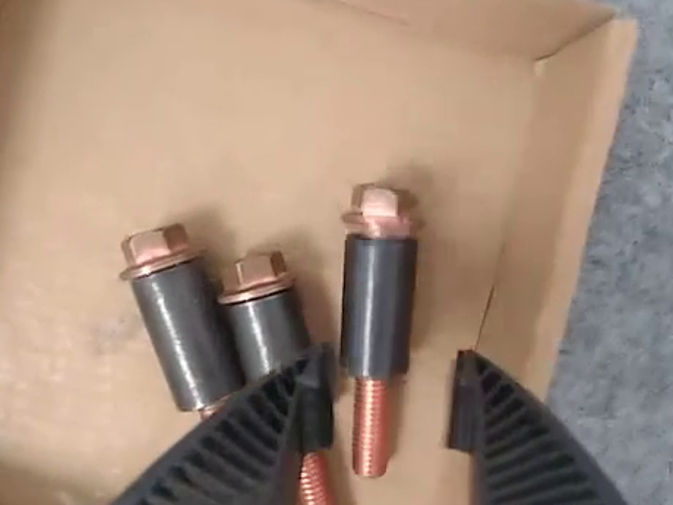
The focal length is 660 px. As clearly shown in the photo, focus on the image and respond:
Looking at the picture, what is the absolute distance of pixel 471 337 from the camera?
176mm

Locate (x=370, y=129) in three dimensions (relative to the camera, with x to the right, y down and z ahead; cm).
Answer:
(0.9, -3.3, 17.7)

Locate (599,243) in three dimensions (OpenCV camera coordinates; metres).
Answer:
(0.072, -0.002, 0.176)

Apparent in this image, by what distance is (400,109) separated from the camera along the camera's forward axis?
0.177 meters

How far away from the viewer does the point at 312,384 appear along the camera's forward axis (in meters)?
0.118

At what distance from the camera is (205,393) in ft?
0.520

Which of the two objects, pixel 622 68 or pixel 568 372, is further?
pixel 568 372

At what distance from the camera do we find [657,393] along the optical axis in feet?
0.573

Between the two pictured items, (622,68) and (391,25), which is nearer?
(622,68)

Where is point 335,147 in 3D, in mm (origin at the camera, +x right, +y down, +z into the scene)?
(0, -28, 177)

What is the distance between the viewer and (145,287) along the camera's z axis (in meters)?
0.159

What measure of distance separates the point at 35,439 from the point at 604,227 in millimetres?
161

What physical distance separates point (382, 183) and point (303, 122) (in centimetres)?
2.6

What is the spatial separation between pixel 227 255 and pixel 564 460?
0.355 ft

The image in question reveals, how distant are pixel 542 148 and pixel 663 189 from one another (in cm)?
4.1

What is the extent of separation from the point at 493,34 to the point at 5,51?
0.123 meters

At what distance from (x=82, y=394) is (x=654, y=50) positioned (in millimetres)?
180

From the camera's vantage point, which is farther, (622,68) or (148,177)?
(148,177)

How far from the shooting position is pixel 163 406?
0.581 feet

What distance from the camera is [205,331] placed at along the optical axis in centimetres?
16.0

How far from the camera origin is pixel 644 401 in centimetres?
17.5
